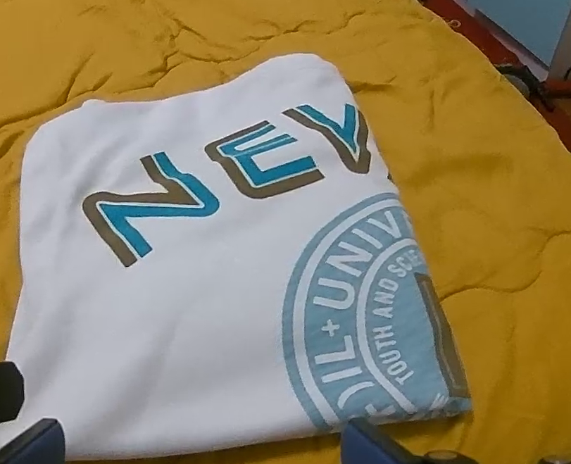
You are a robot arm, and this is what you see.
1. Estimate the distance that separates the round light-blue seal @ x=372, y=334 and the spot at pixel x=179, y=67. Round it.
~40 cm
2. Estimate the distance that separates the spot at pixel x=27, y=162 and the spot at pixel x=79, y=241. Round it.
~12 cm
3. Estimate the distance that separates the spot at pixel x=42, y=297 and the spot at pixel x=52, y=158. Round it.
~14 cm
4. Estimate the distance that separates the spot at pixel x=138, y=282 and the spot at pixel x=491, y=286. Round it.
~26 cm
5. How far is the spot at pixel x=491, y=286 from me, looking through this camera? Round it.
The camera is 39 cm from the spot at pixel x=491, y=286.
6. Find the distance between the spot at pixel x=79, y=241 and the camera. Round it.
Maybe 36 cm.
